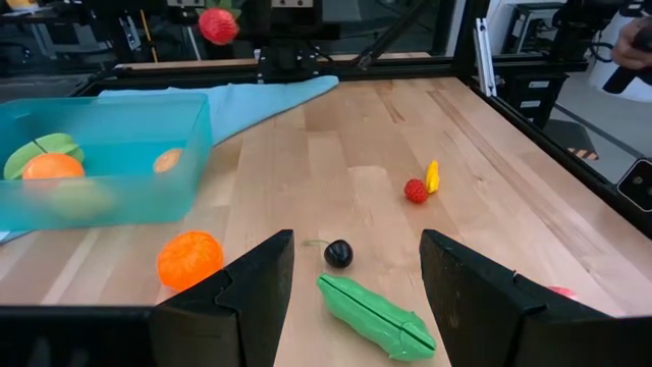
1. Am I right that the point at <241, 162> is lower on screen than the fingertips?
No.
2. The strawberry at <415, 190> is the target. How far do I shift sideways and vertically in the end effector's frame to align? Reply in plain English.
The alignment correction needed for the strawberry at <415, 190> in the gripper's frame is 82 mm right and 70 mm down.
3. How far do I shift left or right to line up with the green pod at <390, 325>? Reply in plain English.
The left/right displacement of the green pod at <390, 325> relative to the tool tip is 31 mm right.
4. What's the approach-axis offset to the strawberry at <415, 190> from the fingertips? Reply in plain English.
Along the gripper's pointing direction, the strawberry at <415, 190> lies ahead of the fingertips by 238 mm.
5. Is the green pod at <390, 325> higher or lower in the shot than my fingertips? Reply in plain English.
In the shot, the green pod at <390, 325> appears lower than the fingertips.
